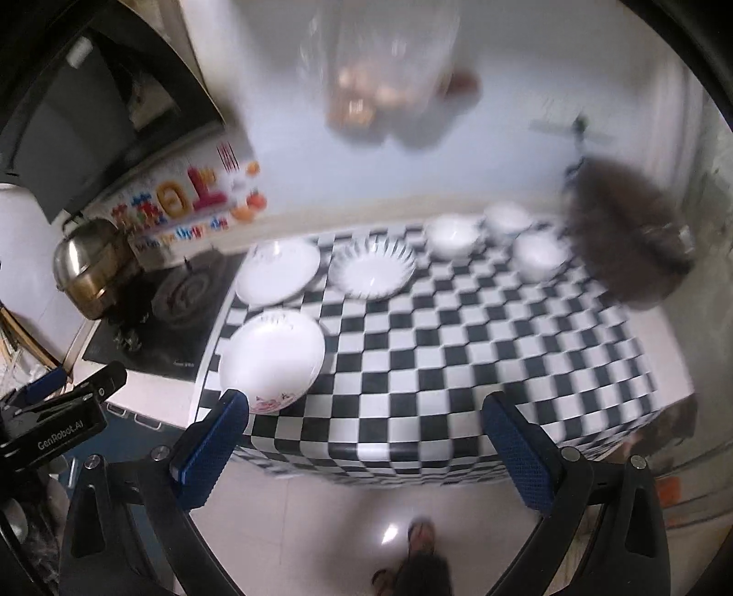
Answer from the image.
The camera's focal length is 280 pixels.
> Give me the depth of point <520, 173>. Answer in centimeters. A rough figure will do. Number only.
56
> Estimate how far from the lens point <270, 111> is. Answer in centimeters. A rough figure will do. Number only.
48
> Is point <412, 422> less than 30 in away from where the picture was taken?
Yes.
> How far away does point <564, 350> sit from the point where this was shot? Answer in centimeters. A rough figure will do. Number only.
39
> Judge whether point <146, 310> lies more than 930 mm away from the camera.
No.
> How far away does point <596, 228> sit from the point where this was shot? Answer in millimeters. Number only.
390
